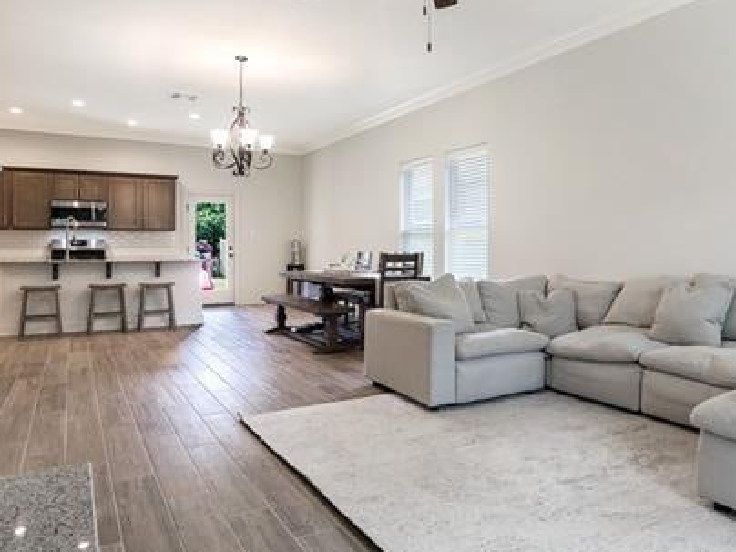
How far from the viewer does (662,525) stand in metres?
2.16

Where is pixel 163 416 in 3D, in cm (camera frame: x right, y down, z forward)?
(-132, 92, 403)

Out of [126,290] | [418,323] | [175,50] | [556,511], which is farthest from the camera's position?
[126,290]

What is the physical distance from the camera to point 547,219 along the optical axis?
17.0ft

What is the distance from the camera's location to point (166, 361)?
5.87 m

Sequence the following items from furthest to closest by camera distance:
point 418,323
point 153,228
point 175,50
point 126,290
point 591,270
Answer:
point 153,228 → point 126,290 → point 175,50 → point 591,270 → point 418,323

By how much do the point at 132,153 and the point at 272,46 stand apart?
17.9 ft

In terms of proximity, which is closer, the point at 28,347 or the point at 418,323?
the point at 418,323

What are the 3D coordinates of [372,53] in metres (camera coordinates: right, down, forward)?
(0.06, -2.17, 5.47)

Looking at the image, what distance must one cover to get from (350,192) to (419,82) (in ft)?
9.85

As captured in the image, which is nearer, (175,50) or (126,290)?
(175,50)

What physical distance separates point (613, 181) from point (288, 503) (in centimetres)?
352

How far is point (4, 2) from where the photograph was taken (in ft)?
15.3

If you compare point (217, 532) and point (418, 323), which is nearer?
point (217, 532)

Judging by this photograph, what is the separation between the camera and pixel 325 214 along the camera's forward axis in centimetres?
1016

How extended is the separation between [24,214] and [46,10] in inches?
206

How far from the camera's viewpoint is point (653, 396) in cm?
337

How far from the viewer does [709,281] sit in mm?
3506

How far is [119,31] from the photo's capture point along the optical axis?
5186mm

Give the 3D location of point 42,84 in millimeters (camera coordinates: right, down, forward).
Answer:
(-3707, -2238, 7126)

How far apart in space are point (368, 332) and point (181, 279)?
4.52 meters

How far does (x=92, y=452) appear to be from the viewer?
3.39m

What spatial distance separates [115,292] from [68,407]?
400cm
